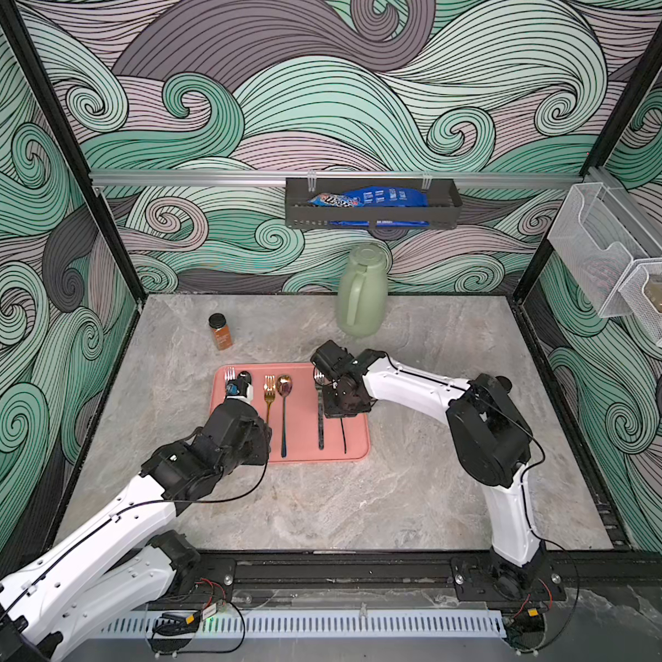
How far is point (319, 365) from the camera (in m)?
0.799
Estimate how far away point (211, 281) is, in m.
1.243
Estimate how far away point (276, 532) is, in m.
0.807
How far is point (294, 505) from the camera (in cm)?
83.8
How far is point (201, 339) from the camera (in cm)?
112.3
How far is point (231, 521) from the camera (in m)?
0.818
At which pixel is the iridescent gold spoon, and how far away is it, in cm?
(284, 383), 100.2 cm
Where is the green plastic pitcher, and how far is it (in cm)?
(362, 297), 98.1 cm
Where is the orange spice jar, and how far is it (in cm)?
(223, 335), 105.9 cm
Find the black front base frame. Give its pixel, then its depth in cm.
(423, 576), 76.3 cm
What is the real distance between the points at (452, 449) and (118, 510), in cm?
70.4
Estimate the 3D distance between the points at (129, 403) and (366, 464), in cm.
59.6
